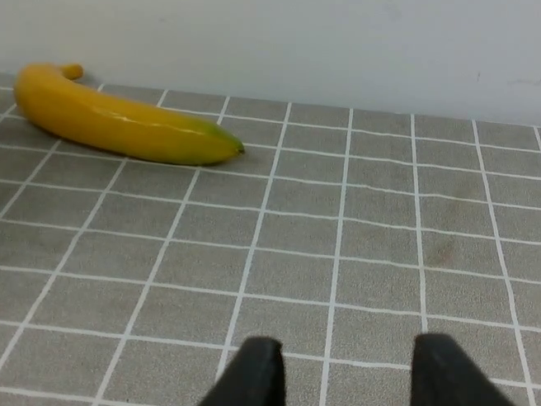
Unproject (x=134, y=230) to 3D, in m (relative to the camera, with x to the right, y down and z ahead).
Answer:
(-0.079, 0.016, 0.441)

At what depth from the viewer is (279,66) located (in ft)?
1.934

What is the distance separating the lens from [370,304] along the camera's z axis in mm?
390

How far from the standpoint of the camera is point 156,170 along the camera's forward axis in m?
0.501

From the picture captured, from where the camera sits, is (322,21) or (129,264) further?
(322,21)

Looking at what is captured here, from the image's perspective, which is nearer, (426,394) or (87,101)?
(426,394)

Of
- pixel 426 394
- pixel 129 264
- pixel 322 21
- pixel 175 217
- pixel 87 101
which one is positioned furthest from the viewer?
pixel 322 21

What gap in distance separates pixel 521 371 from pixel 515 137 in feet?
0.847

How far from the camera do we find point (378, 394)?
0.337 meters

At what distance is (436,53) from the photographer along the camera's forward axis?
22.25 inches

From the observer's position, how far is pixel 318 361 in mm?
354

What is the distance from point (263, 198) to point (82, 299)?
136 millimetres

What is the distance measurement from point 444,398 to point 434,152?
458 mm

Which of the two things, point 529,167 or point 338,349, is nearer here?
point 338,349

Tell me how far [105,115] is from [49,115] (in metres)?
0.046

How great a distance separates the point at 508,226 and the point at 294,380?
19.0 centimetres

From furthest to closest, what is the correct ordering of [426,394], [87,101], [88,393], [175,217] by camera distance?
[87,101]
[175,217]
[88,393]
[426,394]

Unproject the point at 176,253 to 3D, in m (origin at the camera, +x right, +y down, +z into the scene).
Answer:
(-0.052, 0.028, 0.424)

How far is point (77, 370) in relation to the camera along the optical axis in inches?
13.60

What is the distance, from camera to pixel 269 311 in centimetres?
38.4

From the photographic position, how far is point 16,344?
1.178 feet

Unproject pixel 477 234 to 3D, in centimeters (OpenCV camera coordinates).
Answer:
(12.5, 1.9, 44.7)

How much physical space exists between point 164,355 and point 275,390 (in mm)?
265
